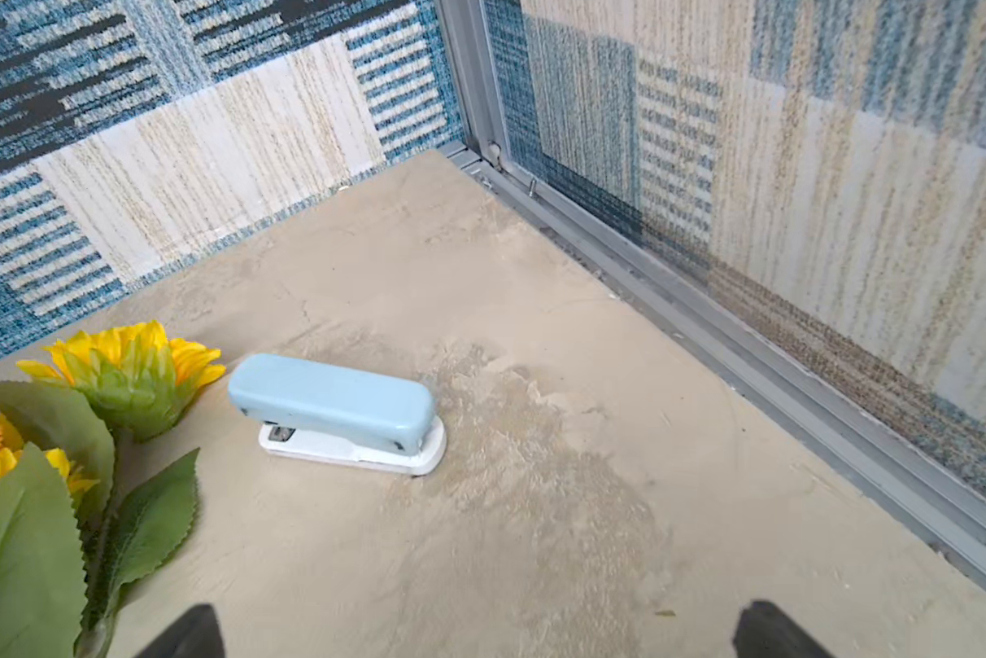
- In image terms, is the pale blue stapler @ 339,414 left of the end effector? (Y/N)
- Y.
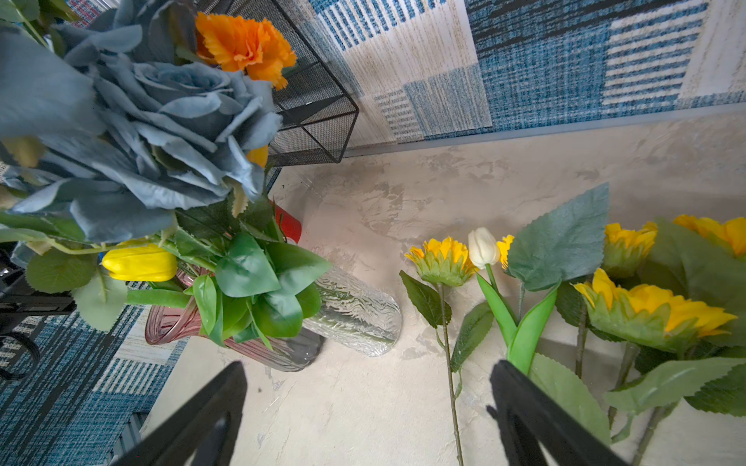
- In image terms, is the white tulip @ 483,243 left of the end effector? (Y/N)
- N.
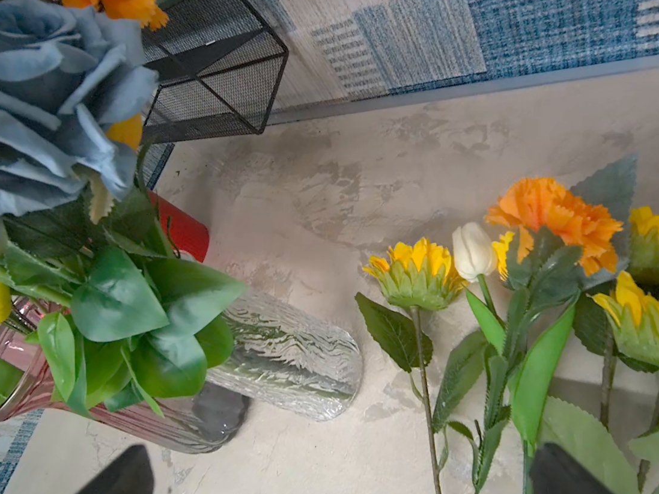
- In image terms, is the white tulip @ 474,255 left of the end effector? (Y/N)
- N.
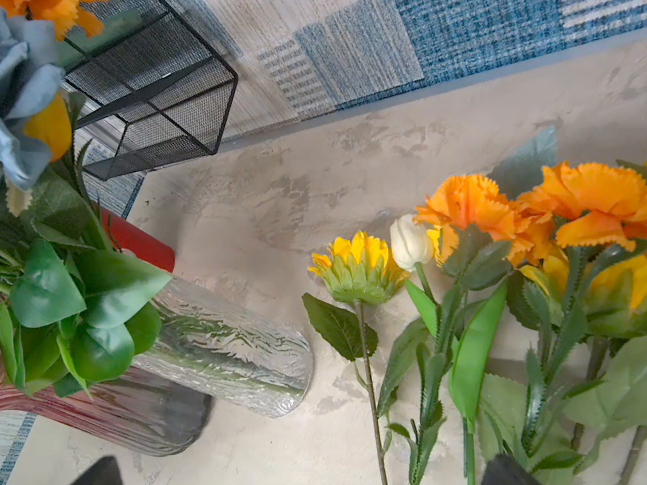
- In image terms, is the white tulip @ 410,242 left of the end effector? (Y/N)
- N.
